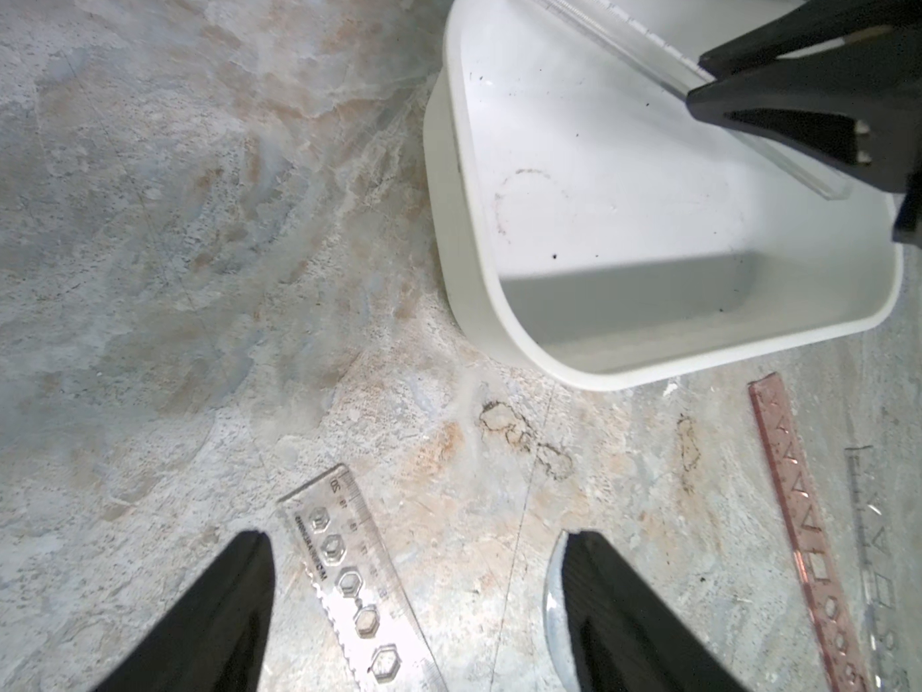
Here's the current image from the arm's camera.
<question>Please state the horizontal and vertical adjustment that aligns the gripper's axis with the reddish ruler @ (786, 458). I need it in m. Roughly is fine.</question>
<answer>To center the reddish ruler @ (786, 458) on the tool axis, the gripper moves 0.23 m to the right and 0.12 m down.</answer>
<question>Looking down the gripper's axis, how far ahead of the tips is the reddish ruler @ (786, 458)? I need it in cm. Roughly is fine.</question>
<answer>Along the tool axis, the reddish ruler @ (786, 458) sits beyond the tool tip by 14 cm.</answer>
